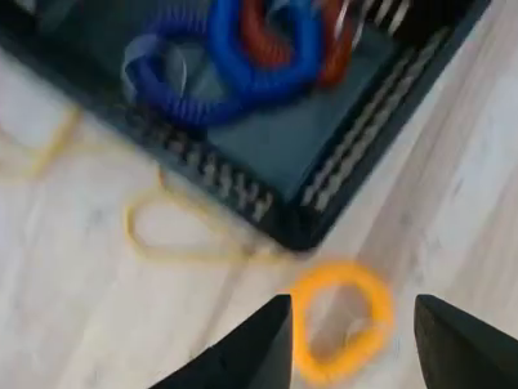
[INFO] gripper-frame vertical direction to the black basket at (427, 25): up
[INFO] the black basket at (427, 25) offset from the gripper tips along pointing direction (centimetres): 7.6
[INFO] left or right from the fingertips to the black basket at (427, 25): right
